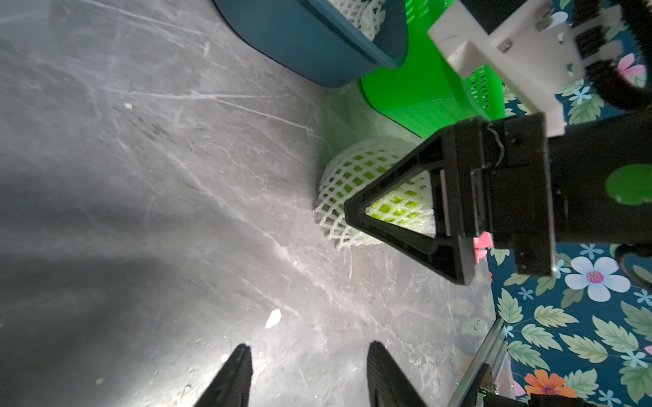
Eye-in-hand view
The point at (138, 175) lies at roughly 0.118 metres from the camera.
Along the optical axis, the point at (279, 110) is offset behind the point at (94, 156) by 0.085 metres.
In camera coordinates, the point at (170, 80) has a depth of 0.135 metres.
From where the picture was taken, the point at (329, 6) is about 0.140 metres away.
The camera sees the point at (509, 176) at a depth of 0.112 metres.
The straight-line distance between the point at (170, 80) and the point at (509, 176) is 0.172 metres.
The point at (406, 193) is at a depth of 0.162 metres.
